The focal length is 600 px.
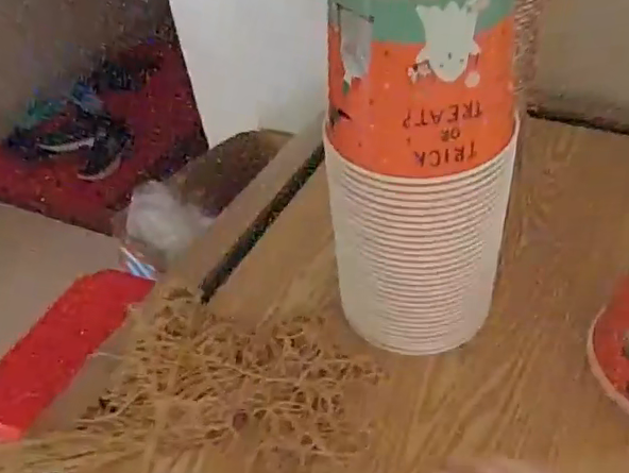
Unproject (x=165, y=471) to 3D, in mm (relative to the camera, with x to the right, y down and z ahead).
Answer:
(-131, 207, 534)

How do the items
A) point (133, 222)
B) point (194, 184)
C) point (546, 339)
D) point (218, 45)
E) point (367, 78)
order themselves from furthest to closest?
point (218, 45) → point (194, 184) → point (133, 222) → point (546, 339) → point (367, 78)

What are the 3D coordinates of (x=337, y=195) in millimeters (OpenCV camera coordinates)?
(22, -39, 557)

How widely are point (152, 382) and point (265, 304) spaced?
16.0 cm

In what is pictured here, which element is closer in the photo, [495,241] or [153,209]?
[495,241]

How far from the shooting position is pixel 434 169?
446mm

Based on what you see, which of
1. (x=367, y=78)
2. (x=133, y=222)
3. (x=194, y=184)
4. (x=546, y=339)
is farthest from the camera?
(x=194, y=184)

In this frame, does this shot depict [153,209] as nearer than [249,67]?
Yes

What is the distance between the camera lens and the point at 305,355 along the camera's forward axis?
58.0cm

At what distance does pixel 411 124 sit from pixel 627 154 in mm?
529

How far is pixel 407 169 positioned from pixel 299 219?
10.38 inches

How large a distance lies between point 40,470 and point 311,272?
328 millimetres

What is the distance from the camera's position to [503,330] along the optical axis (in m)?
0.608

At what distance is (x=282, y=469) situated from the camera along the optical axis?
519 millimetres

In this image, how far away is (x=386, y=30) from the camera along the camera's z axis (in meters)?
0.394

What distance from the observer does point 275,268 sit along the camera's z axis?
27.38 inches

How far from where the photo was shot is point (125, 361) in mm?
597

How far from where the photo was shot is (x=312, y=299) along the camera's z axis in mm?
683

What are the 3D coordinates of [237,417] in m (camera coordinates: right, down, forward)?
(-0.070, 0.166, 0.550)

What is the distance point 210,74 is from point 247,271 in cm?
84.4

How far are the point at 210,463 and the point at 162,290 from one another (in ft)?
0.709

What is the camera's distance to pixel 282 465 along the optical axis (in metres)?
0.521

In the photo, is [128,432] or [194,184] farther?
[194,184]
